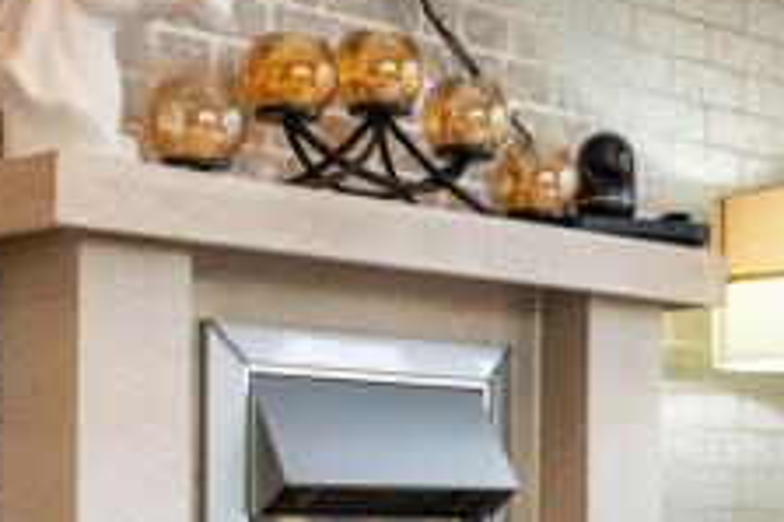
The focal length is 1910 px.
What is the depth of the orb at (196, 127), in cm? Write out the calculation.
Opposite edges: (198, 71), (198, 170)
Physical span ≈ 11.6 cm
Span in pixels = 170 - 71 = 99 px
Depth = focal length × physical span / span in pixels = 1910 × 11.6 / 99 = 223.8 cm
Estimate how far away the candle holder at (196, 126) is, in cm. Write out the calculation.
Opposite edges: (196, 70), (196, 168)
Physical span ≈ 11.6 cm
Span in pixels = 168 - 70 = 98 px
Depth = focal length × physical span / span in pixels = 1910 × 11.6 / 98 = 226.1 cm
